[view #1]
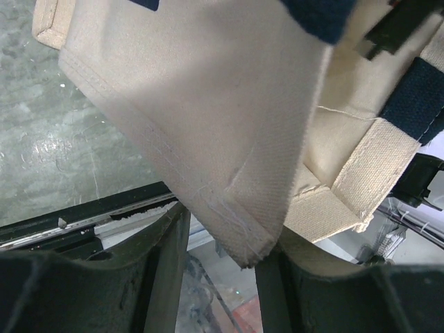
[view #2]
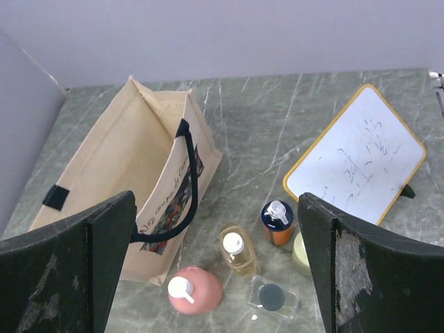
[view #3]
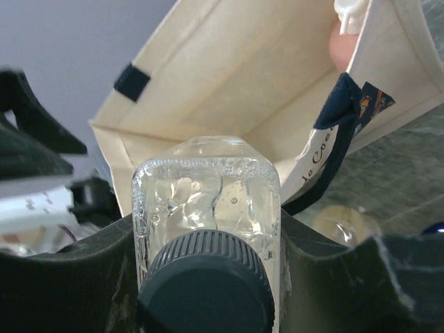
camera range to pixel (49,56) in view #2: 829 mm
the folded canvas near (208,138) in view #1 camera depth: 103 mm
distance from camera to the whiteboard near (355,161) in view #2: 540 mm
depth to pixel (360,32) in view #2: 650 mm
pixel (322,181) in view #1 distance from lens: 164 mm
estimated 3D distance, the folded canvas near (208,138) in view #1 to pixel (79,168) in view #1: 208 mm
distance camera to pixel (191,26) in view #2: 688 mm
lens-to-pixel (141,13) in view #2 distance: 670 mm
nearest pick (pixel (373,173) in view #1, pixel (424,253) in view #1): Pixel (373,173) in view #1
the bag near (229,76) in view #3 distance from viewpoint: 361 mm
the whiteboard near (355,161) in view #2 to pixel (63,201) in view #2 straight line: 543 mm
